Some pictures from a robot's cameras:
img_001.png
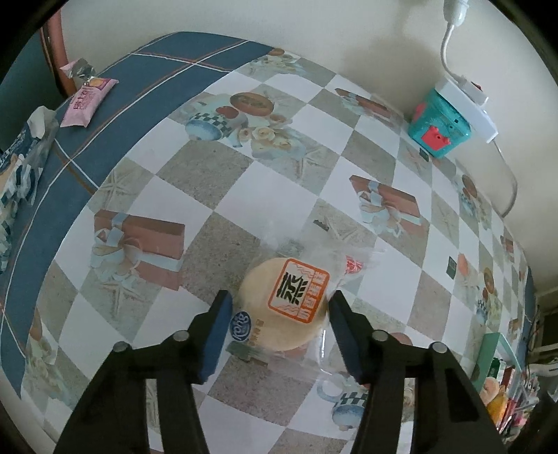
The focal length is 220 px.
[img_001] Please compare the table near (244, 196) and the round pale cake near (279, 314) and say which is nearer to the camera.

round pale cake

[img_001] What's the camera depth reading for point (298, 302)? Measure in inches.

4.3

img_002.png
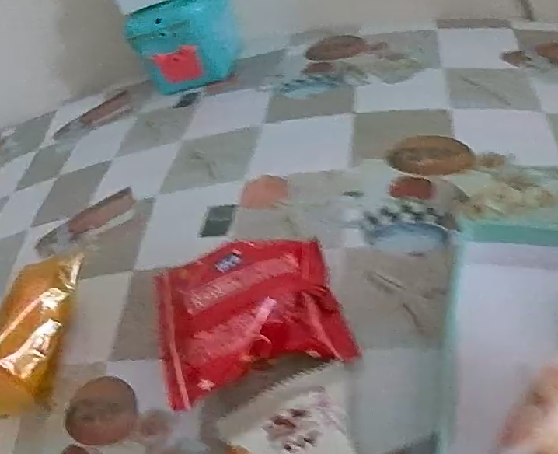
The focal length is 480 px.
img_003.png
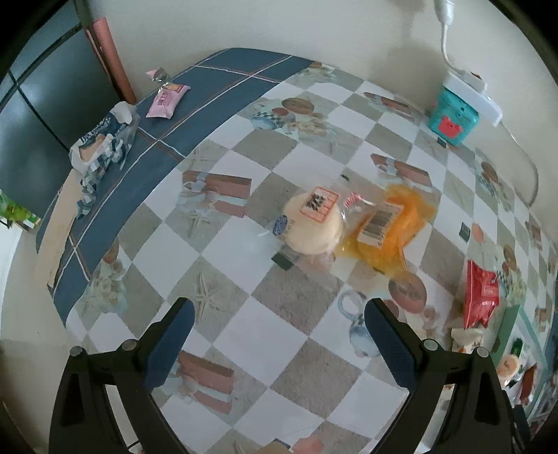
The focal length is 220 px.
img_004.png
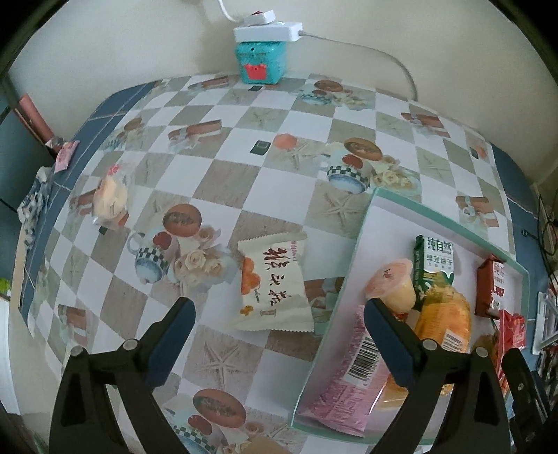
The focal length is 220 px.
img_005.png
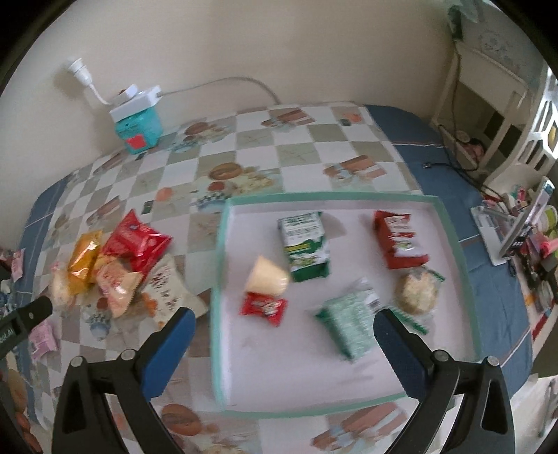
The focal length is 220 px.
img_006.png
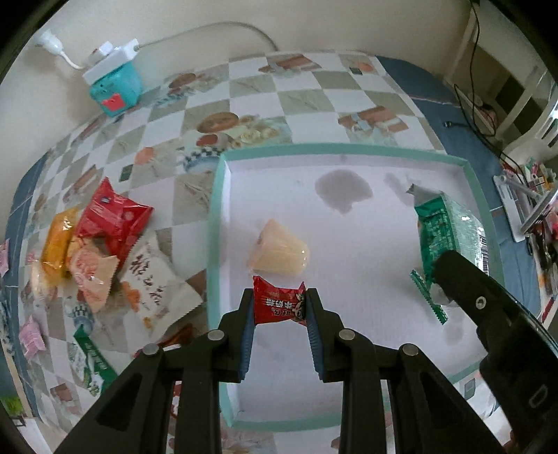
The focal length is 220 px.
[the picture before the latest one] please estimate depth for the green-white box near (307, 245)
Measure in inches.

8.5

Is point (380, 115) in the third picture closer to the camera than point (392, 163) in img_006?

no

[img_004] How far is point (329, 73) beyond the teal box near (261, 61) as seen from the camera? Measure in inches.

2.0

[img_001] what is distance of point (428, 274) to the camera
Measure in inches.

7.3

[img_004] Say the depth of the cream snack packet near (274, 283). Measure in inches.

6.8

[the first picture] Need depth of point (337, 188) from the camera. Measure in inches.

7.5

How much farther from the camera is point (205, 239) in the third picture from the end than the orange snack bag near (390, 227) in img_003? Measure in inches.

1.8

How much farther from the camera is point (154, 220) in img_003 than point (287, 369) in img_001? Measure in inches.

3.4

